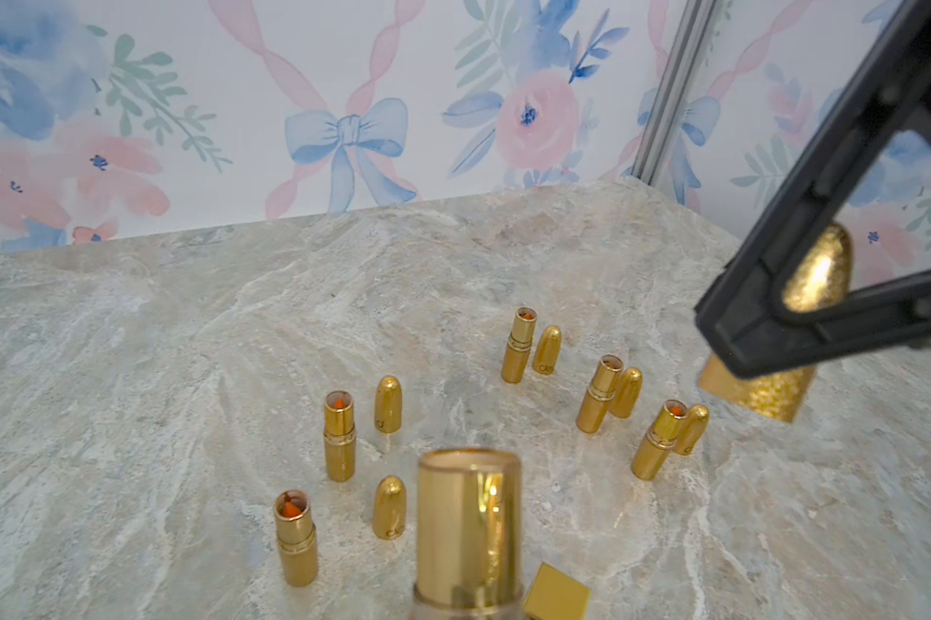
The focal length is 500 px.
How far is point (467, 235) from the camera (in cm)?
57.9
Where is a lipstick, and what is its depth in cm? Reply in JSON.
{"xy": [466, 543], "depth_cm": 7.1}
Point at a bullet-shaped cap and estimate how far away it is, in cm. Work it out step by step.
Position in the image: (388, 405)
Edges: (388, 376), (388, 434)
Size in the image = 434 − 376 = 58 px
True size ≈ 4.1 cm
Depth = focal length × true size ÷ size in the image = 500 × 4.1 ÷ 58 = 35.3 cm
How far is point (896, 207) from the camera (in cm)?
57.5
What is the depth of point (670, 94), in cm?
74.8
